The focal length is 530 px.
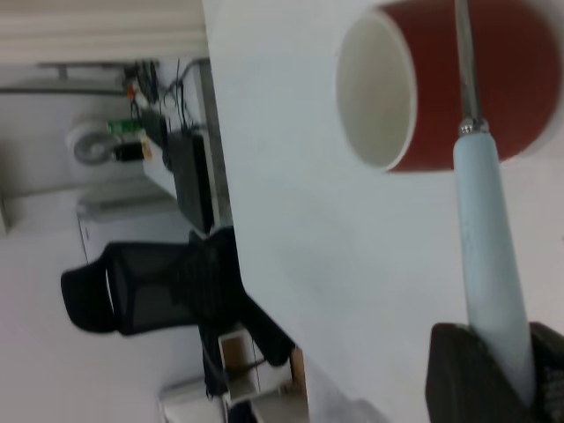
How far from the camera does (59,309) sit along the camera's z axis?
322.0 cm

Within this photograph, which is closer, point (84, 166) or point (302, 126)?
point (302, 126)

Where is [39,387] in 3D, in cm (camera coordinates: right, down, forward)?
(-141.6, 101.7, 322.4)

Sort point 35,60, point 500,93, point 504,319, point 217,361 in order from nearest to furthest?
1. point 504,319
2. point 500,93
3. point 35,60
4. point 217,361

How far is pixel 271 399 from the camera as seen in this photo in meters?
3.095

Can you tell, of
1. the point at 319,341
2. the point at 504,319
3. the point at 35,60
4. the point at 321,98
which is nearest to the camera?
the point at 504,319

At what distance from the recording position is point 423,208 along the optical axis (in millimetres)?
396

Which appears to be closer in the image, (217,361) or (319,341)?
(319,341)

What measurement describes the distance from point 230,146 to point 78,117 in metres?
2.426

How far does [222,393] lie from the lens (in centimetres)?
287.1

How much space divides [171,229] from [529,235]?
9.866 feet

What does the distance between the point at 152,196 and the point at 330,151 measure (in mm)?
2902

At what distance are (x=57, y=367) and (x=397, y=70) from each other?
135.01 inches

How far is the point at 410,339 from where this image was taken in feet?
1.481

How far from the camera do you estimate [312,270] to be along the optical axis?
0.629 m

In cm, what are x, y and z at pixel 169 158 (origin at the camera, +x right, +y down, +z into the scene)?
(-33.6, -18.4, 168.0)

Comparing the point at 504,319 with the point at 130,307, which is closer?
the point at 504,319

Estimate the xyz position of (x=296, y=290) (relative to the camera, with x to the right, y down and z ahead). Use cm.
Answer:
(2.5, 9.5, 69.2)

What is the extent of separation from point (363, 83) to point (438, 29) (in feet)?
0.169

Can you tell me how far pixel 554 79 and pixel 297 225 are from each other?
1.343 feet

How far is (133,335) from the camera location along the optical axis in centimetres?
242.9

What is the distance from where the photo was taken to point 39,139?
3.009 m

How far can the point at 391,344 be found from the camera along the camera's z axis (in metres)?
0.483
